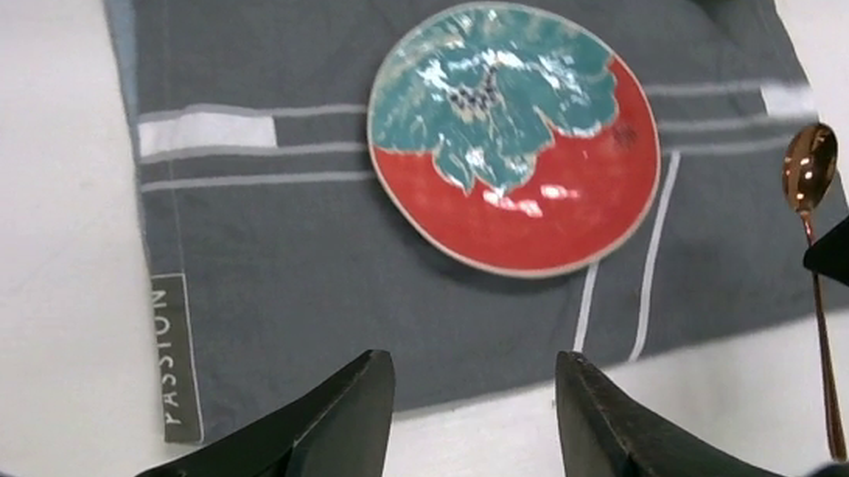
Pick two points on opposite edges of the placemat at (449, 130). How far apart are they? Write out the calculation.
Physical size ≈ 53.5 cm
Opposite edges: (139, 179), (802, 75)
Apparent size = √((802 − 139)² + (179 − 75)²) = 671 px
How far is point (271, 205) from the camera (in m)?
0.405
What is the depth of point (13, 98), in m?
0.391
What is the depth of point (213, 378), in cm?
37.4
